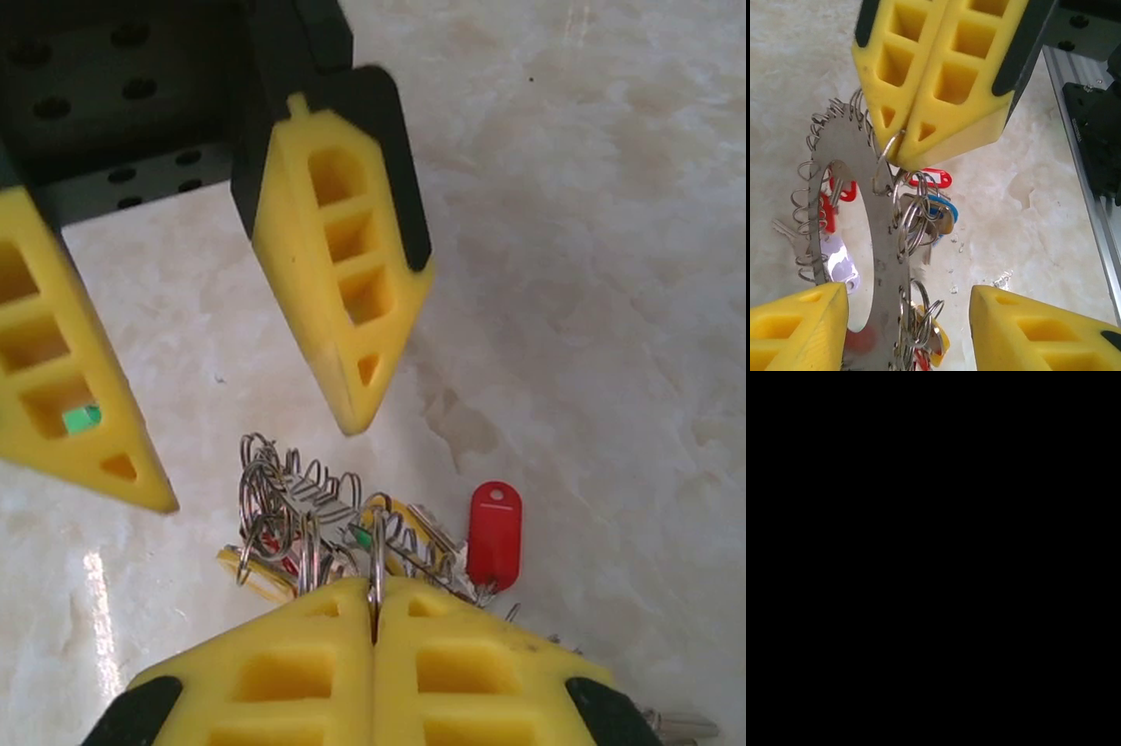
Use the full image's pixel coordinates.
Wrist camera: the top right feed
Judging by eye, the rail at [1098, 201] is 0.350 metres from the camera.
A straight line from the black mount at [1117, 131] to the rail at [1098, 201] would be 0.091 metres long.
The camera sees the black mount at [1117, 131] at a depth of 0.375 metres.
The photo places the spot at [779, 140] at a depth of 0.300 metres.
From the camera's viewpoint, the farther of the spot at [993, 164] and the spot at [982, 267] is the spot at [993, 164].
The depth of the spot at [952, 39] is 0.083 metres.
